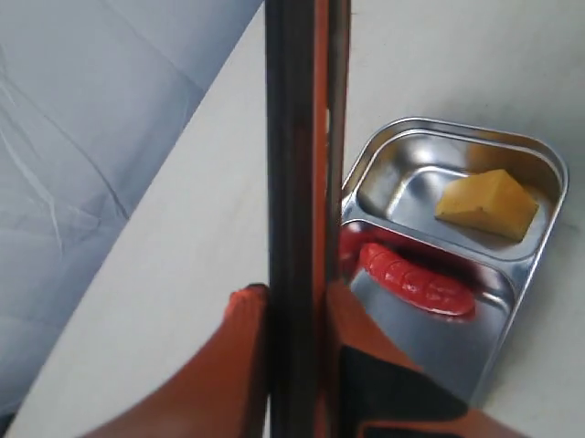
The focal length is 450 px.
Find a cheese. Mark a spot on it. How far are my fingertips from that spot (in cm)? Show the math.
Where the fingertips would meet: pixel (297, 318), depth ≈ 12.0 cm
Cheese: pixel (488, 201), depth ≈ 32.3 cm
Ahead = object depth - fingertip depth = 32.3 - 12.0 = 20.3 cm
Right of the fingertips ≈ 13.9 cm
Down from the fingertips ≈ -3.0 cm
Straight-line distance = √(ahead² + right² + down²) = √(20.3² + 13.9² + (-3.0)²) = 24.8 cm
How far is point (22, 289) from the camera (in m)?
0.594
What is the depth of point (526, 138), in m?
0.311
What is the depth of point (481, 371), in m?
0.314
